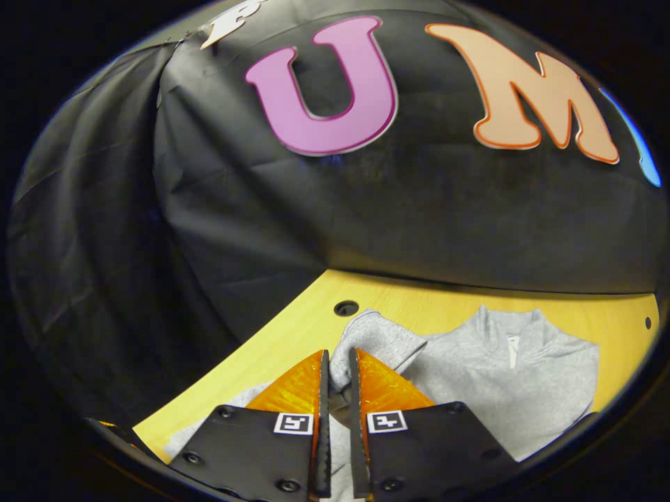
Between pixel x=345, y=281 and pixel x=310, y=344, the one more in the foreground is pixel x=310, y=344.
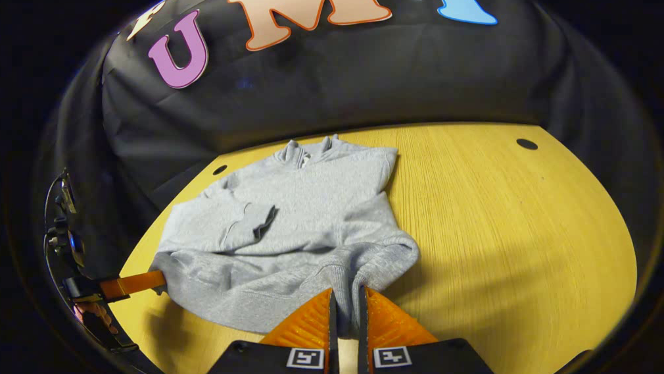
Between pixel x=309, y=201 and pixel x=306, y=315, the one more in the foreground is pixel x=306, y=315.
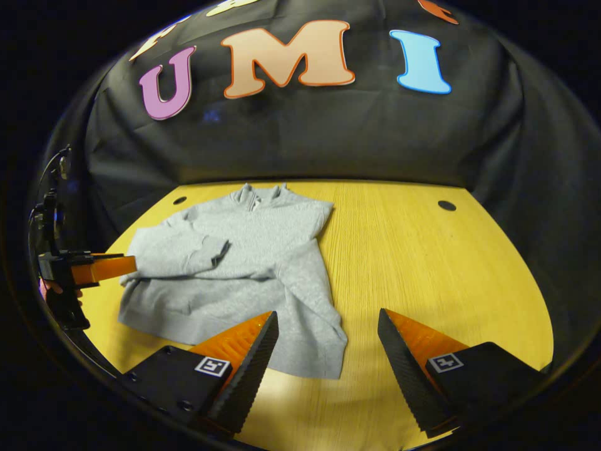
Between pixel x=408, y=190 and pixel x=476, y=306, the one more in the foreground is pixel x=476, y=306.
